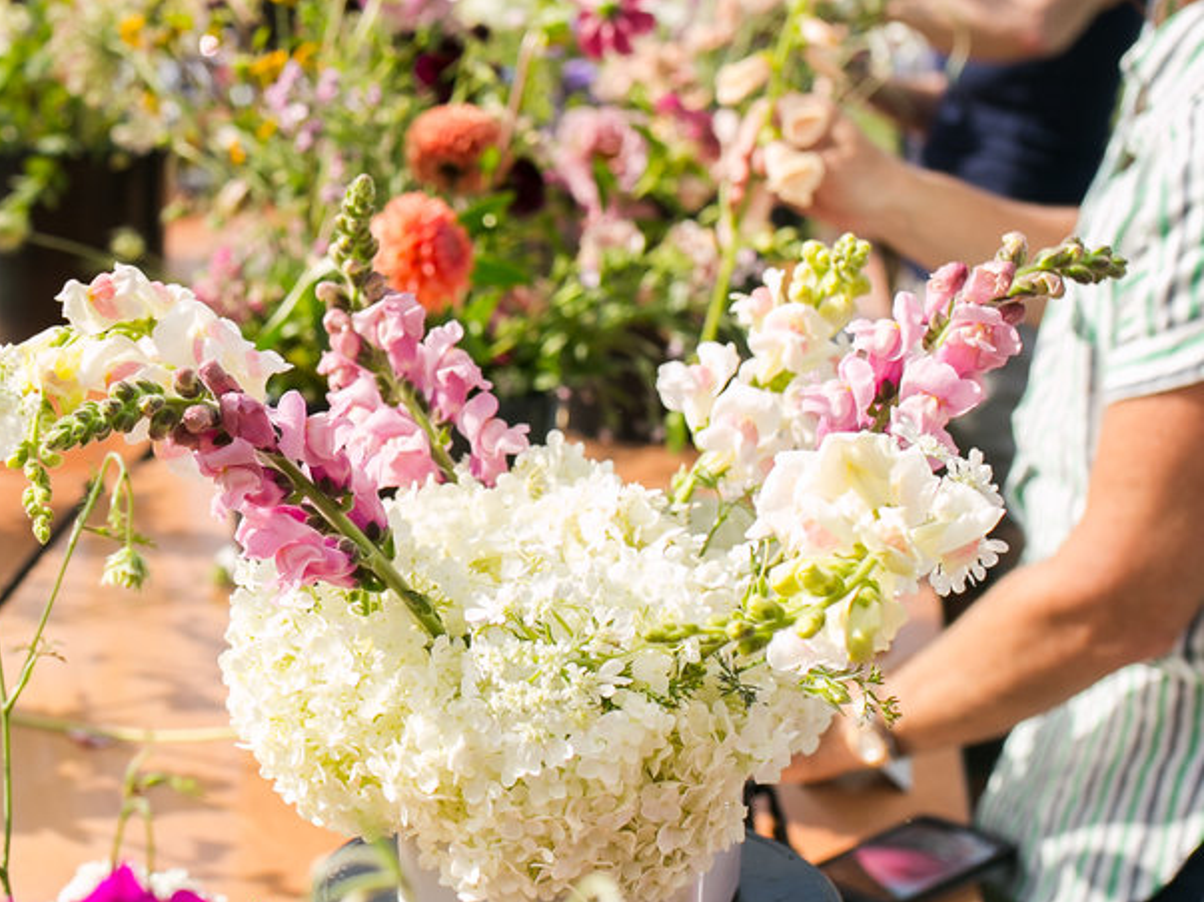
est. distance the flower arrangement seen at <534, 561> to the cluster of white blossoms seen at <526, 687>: 2.4 inches
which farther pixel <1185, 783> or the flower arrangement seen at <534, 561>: pixel <1185, 783>
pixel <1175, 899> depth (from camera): 69.8 inches
